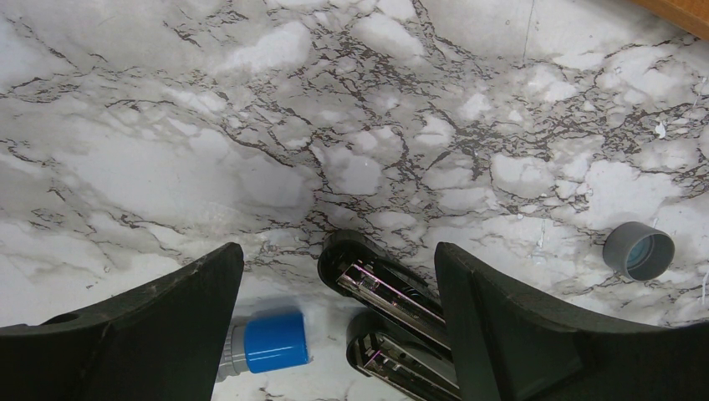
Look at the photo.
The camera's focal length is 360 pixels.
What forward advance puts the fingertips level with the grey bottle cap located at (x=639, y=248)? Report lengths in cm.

3.8 cm

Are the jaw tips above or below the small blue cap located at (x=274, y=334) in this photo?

Above

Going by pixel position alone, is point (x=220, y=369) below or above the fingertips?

Below

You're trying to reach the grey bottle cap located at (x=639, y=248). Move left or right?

Right

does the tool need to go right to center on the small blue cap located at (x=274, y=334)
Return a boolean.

False

